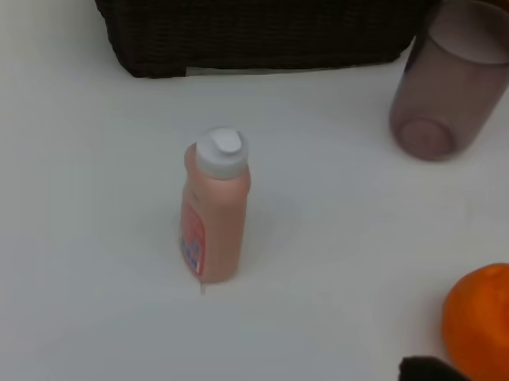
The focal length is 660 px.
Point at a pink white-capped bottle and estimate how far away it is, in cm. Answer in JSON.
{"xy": [213, 207], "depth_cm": 35.7}
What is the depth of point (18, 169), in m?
0.475
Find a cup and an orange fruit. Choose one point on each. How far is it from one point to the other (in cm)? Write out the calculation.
Cup: pixel (451, 93), depth ≈ 42.5 cm
Orange fruit: pixel (485, 325), depth ≈ 34.6 cm
Gap in the image plane ≈ 13.6 cm
Depth gap = 42.5 − 34.6 = 7.9 cm
Straight-line distance = √(gap in the image plane² + depth gap²) = √(13.6² + 7.9²) = 15.7 cm
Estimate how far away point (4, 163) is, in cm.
47.7
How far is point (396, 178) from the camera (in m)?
0.472
